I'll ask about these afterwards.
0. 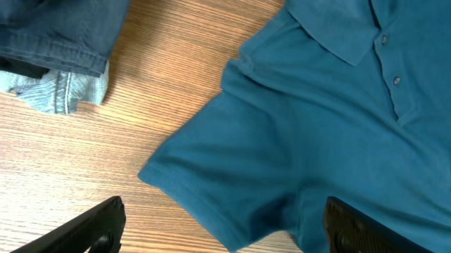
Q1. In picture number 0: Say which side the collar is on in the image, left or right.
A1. Right

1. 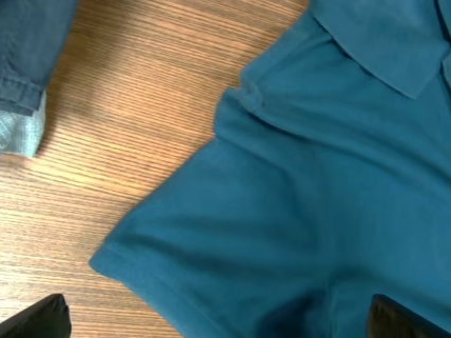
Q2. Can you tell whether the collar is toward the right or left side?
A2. Right

